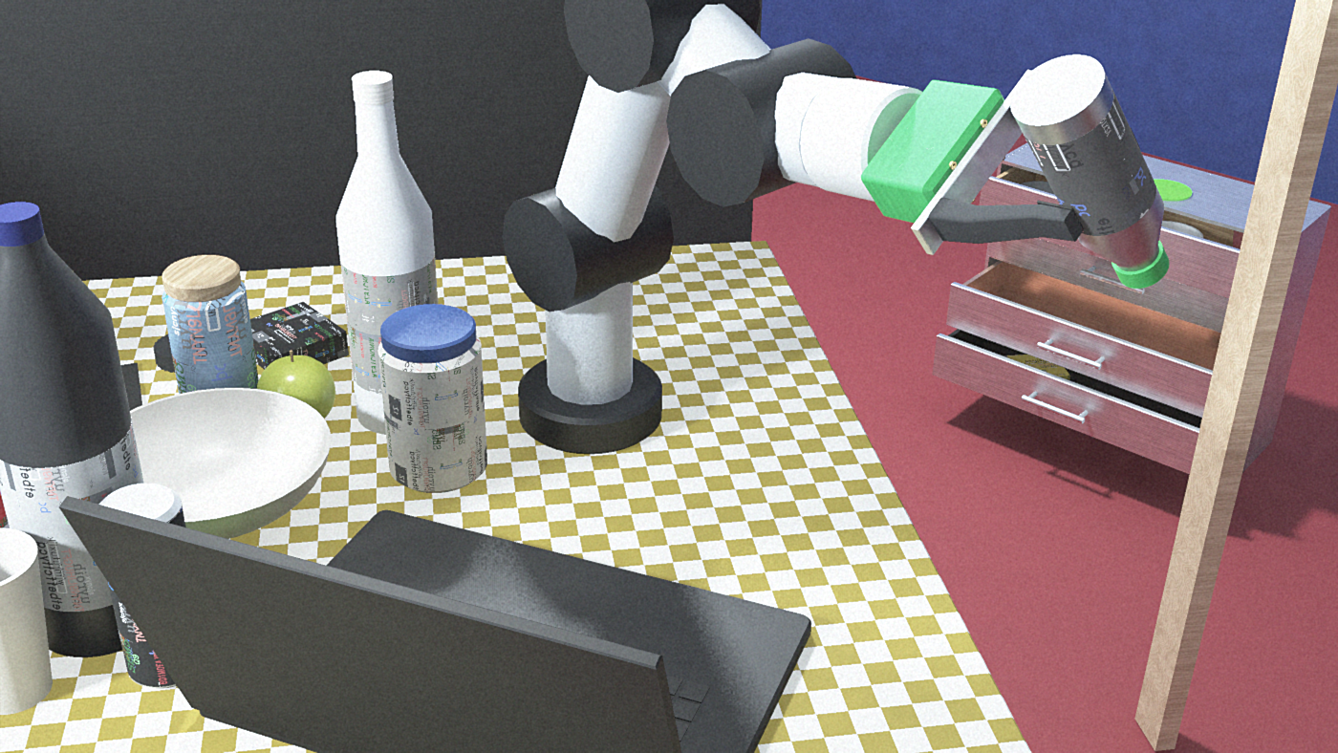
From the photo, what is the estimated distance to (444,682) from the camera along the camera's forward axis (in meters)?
0.810

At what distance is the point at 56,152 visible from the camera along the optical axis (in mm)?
1568

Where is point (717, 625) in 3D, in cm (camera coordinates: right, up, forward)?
(3.4, -17.3, 105.1)

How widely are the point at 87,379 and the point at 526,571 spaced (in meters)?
0.334

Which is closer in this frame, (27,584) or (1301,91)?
(27,584)

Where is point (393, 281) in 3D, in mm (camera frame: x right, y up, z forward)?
(-220, 76, 1208)

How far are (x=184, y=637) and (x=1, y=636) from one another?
0.464ft

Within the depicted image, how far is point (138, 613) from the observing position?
0.893 meters

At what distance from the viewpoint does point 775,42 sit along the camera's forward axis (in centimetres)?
491.7

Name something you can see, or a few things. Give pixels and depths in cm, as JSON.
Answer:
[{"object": "bowl", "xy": [231, 455], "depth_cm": 123.4}, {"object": "laptop", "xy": [442, 654], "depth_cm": 78.5}]

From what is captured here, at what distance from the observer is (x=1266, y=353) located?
186.5 cm

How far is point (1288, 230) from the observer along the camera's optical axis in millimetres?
1780

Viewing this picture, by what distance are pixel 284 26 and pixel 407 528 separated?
2.124 ft

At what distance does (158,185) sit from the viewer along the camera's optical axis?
1604 mm

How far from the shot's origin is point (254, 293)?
1.501 meters

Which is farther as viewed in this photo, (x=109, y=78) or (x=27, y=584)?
(x=109, y=78)

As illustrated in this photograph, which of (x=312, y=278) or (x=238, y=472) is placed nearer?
(x=238, y=472)

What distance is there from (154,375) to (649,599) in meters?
0.556
